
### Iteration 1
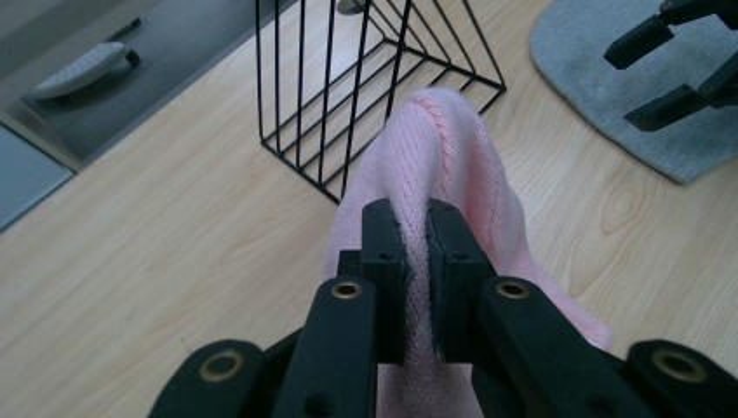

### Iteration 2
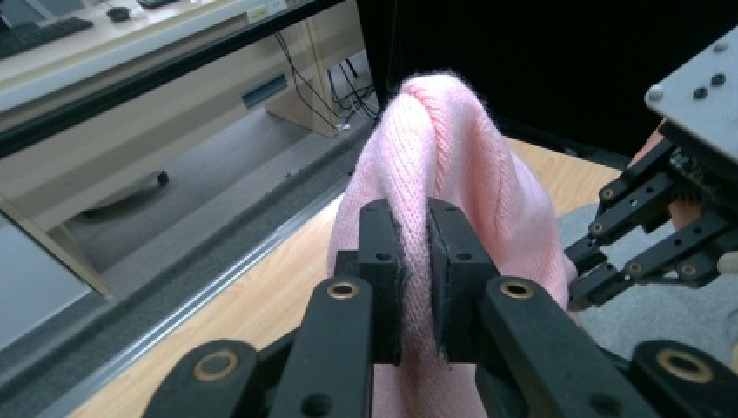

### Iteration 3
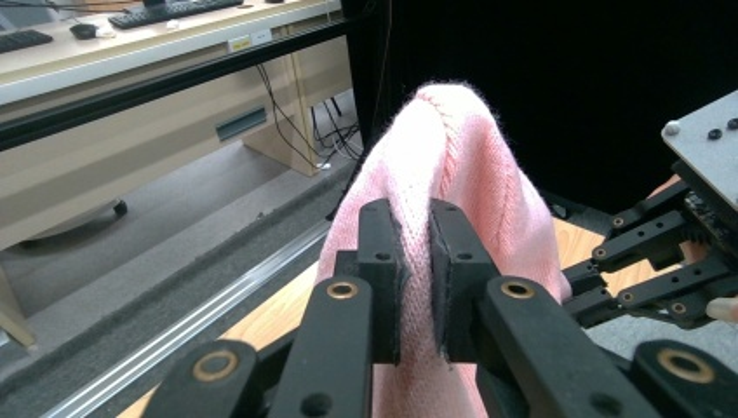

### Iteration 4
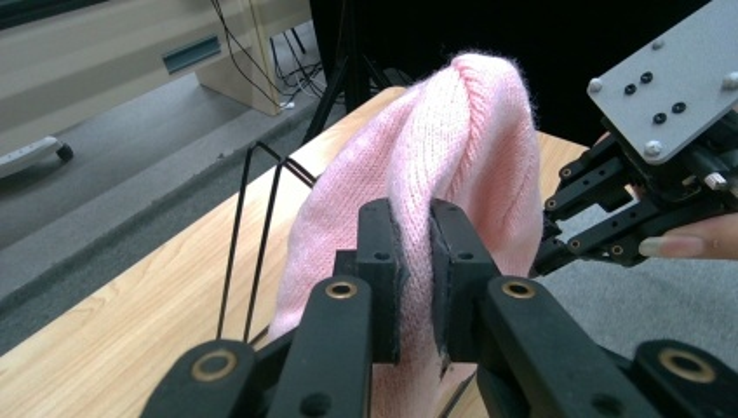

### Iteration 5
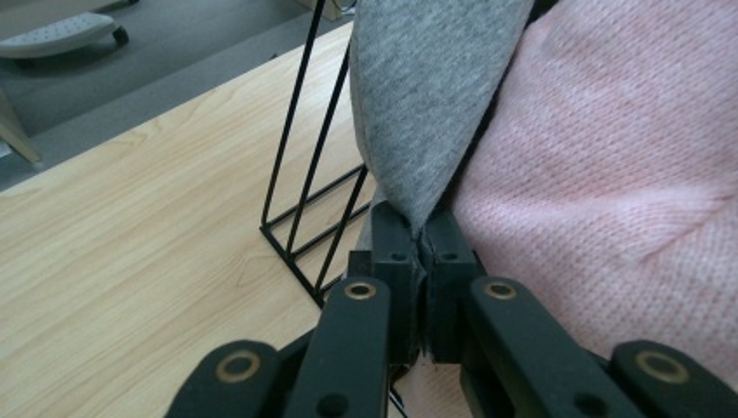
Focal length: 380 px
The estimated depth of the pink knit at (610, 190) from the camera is 0.073 m.
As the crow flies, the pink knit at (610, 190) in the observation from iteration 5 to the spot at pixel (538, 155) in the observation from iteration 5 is 0.015 m.
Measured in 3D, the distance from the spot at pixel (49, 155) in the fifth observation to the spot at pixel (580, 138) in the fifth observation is 1.446 m.
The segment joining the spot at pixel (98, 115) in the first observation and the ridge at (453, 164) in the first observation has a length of 1.789 m.
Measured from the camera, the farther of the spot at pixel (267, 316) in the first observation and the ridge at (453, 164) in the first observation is the spot at pixel (267, 316) in the first observation.
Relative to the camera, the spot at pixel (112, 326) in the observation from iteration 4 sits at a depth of 0.336 m.
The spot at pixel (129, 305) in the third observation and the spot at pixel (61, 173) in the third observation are 0.463 m apart.
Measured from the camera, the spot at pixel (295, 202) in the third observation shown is 1.609 m away.
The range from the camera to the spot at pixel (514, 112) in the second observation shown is 1.436 m.
